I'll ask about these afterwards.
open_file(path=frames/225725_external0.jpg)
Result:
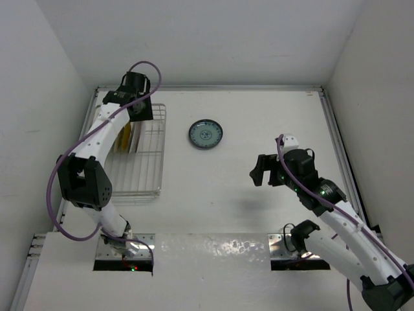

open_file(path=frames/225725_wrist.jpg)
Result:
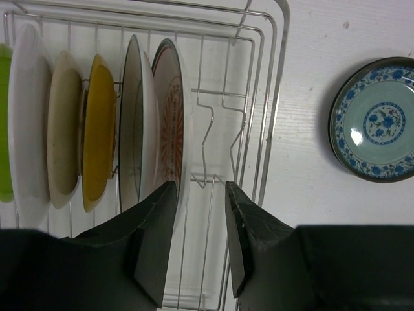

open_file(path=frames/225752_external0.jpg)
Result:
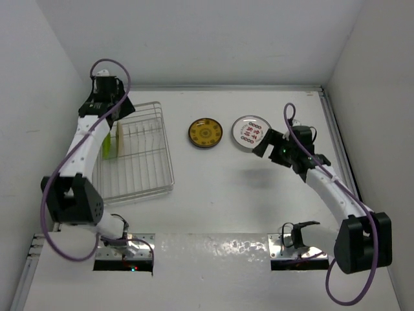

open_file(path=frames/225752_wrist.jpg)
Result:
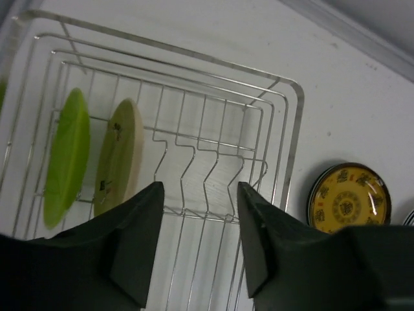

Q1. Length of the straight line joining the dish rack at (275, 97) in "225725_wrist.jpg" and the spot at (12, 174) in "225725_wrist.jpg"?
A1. 276 millimeters

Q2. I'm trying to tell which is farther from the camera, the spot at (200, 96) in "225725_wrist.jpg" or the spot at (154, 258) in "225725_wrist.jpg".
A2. the spot at (200, 96) in "225725_wrist.jpg"

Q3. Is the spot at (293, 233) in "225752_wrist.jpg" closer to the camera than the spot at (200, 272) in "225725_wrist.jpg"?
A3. yes

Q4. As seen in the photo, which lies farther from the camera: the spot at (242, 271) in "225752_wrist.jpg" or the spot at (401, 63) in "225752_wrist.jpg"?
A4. the spot at (401, 63) in "225752_wrist.jpg"

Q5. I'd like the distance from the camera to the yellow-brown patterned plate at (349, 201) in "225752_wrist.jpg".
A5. 412 millimeters

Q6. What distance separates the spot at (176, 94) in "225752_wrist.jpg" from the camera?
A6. 371 millimeters

